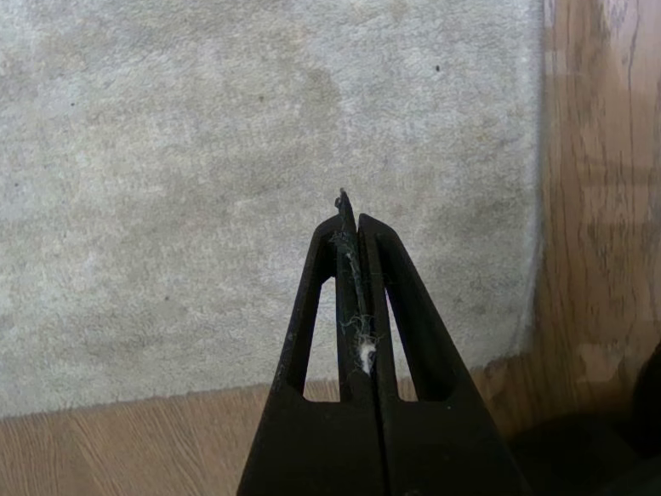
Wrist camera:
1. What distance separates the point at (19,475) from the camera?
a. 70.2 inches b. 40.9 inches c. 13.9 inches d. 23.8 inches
d
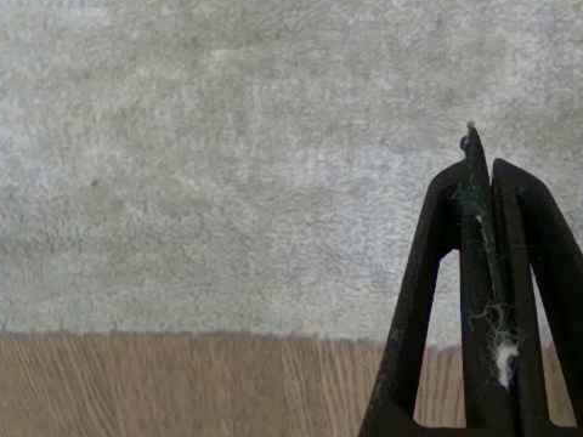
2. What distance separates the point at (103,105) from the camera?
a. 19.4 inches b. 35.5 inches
a
